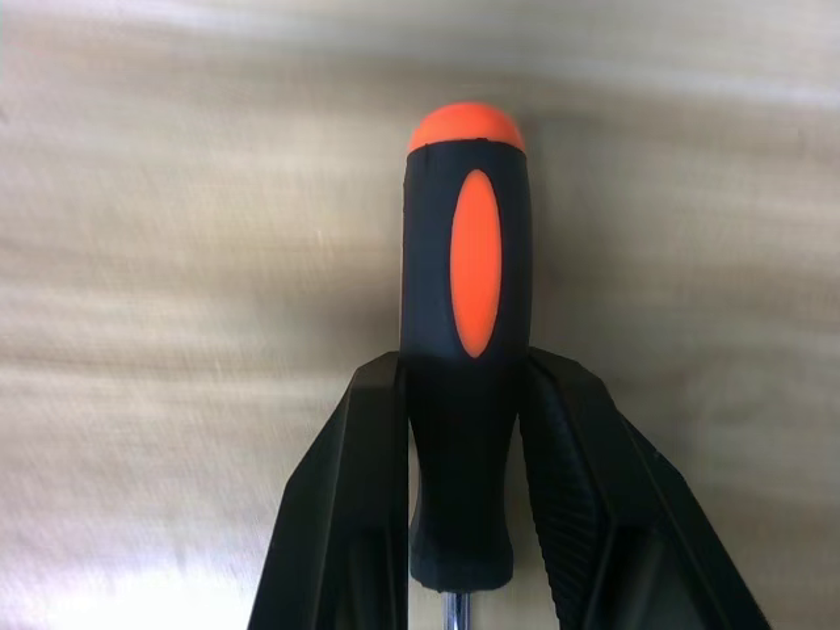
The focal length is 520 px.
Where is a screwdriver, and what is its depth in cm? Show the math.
Location: (466, 330)
Opposite edges: (404, 364), (523, 367)
Apparent span = sqrt((523 - 404)**2 + (367 - 364)**2) = 119 px
Actual span ~ 2.0 cm
Distance = focal length * actual span / apparent span = 520 * 2.0 / 119 = 8.7 cm
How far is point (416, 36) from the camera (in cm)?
11.4
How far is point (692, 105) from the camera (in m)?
0.116
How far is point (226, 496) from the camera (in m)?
0.105
